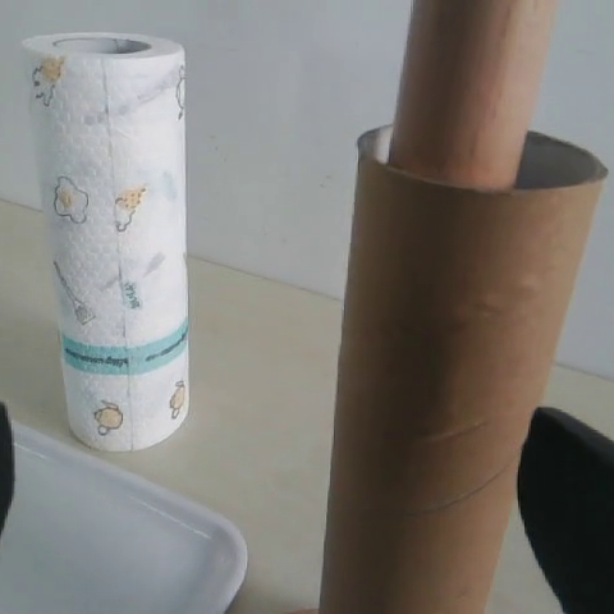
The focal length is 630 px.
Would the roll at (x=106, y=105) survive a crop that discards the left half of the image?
No
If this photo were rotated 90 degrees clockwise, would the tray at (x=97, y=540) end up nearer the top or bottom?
Top
